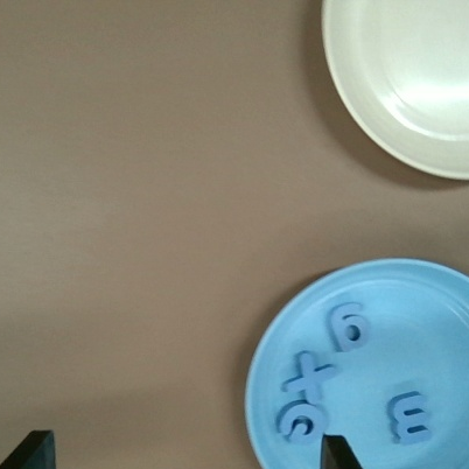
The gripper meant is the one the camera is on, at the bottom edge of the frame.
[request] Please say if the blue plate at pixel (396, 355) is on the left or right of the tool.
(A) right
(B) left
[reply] A
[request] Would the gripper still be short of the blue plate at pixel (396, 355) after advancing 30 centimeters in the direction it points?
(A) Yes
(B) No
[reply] B
